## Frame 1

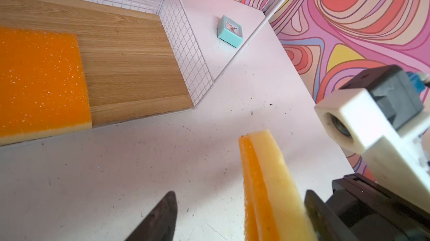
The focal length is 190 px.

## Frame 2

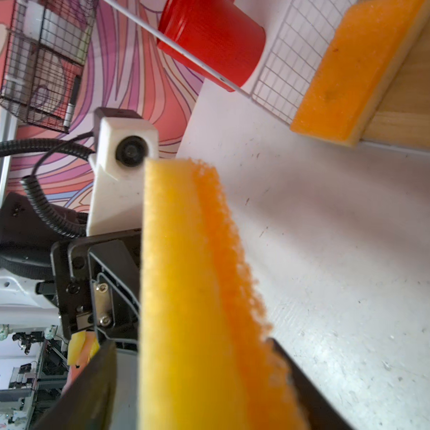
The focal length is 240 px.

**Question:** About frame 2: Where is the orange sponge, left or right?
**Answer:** right

